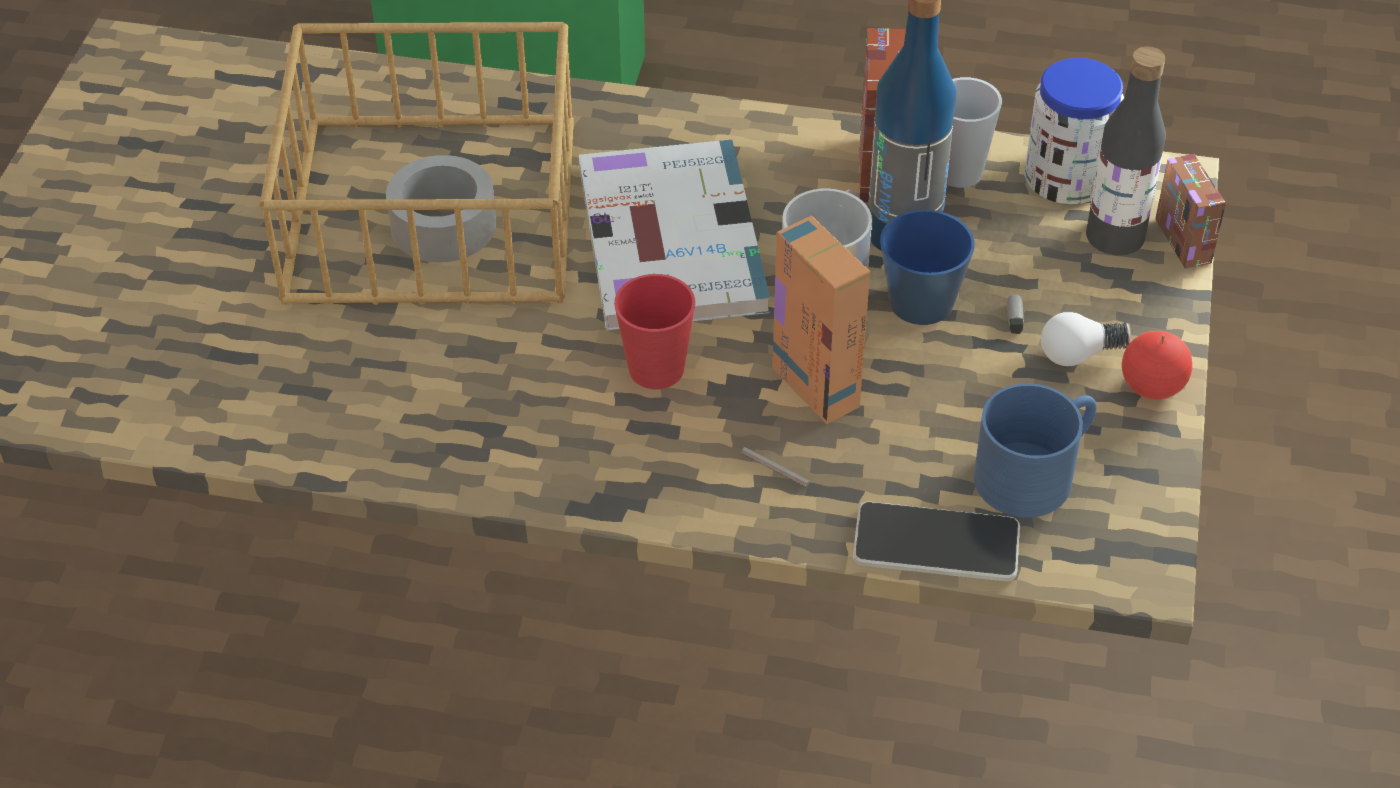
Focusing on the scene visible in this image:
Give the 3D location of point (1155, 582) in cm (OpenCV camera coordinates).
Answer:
(40.2, 16.6, 194.4)

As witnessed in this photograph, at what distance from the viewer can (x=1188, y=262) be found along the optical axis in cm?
220.3

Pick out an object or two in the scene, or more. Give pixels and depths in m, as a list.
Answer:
- box [819, 318]: 1.987 m
- plug [1015, 314]: 2.145 m

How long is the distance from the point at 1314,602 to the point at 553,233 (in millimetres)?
1319

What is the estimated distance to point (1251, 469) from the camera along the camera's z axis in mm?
3068

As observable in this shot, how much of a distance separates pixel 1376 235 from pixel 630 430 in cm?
174.3

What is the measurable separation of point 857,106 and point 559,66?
144.2 cm

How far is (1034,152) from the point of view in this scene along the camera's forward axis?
2.25 metres

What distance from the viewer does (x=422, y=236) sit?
2195mm

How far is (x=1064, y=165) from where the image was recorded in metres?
2.23

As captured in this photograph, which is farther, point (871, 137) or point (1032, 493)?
point (871, 137)

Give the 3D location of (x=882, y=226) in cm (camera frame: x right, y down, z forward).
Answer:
(18.3, -16.8, 220.4)

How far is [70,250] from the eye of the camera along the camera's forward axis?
223.1cm

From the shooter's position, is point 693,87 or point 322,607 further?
point 693,87

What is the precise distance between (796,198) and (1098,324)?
0.31 metres

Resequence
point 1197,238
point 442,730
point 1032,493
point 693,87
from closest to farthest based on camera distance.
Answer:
point 1032,493
point 1197,238
point 442,730
point 693,87

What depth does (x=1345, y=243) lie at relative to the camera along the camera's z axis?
3373mm

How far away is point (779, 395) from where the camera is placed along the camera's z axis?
209.5 centimetres
